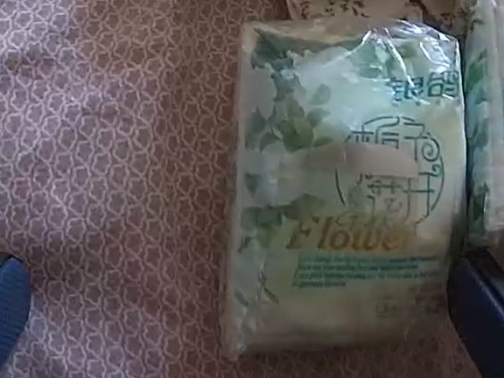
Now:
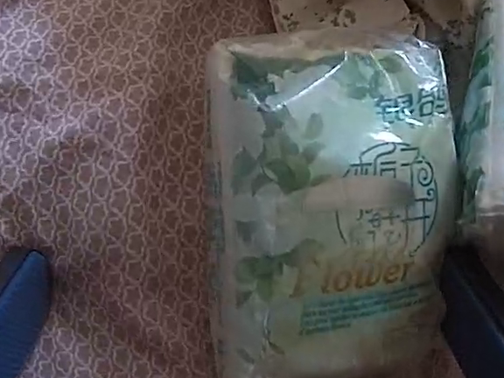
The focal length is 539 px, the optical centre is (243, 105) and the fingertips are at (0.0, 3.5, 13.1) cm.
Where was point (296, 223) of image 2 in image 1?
[297, 179]
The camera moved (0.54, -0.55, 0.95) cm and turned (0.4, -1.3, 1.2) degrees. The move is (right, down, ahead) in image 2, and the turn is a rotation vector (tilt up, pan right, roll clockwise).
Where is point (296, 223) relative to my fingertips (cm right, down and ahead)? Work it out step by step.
Match in image 1: (297, 179)
Lens distortion: small
Without the rotation = (297, 179) rotated by (-0.4, 1.3, -1.2) degrees = (311, 182)
Parallax in y = 182 - 223 = -41 px
Pixels from centre = 182 - 105 = 77 px
Depth = (focal length · move down - pixels from centre · move ahead) / parallax = (539 · (-0.55) - 77 · 0.95) / (-41) = (-296.45 - 73.15) / (-41) = -369.6 / (-41) = 9.0 cm
Right of the camera = (x - centre x) · depth / focal length = (296 - 243) · 9.0 / 539 = 0.9 cm
Down from the camera = (y - centre y) · depth / focal length = (223 - 105) · 9.0 / 539 = 2.0 cm
From the fingertips = (right, down, depth) - fingertips = (0.9, 2.0, 9.0) - (0.0, 3.5, 13.1) = (0.9, -1.5, -4.1) cm
If I closed now, would that point be between the fingertips? no
